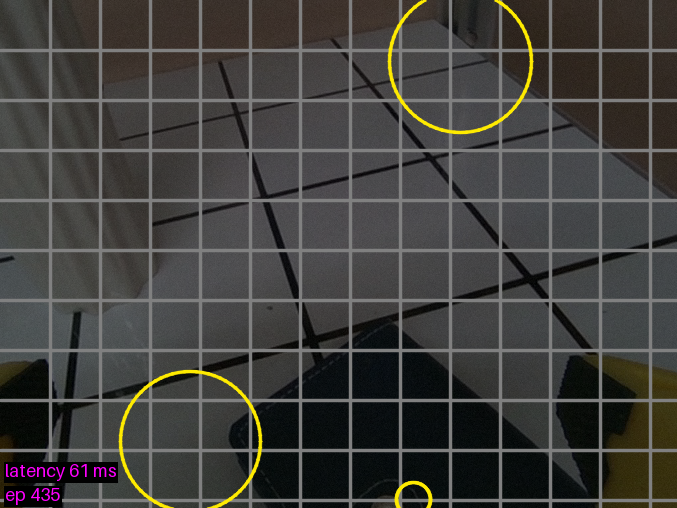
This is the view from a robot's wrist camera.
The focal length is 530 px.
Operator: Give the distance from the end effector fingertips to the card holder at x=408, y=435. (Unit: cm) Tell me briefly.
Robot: approx 9.4 cm
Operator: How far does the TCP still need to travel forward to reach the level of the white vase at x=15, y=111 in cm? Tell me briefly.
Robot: Something like 10.2 cm.
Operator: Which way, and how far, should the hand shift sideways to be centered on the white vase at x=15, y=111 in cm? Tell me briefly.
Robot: 9.7 cm to the left or so.
